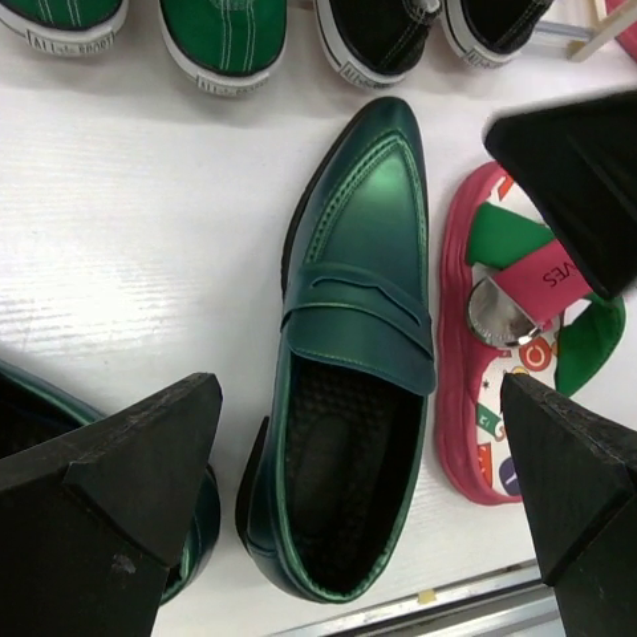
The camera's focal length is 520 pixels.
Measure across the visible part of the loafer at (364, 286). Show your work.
True size ≈ 28.7 cm
Edge pixels: (306, 598), (400, 99)
Size in the image = sqrt((400 - 306)^2 + (598 - 99)^2) = 508 px
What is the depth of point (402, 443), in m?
0.297
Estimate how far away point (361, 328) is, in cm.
26.6
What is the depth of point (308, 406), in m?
0.305
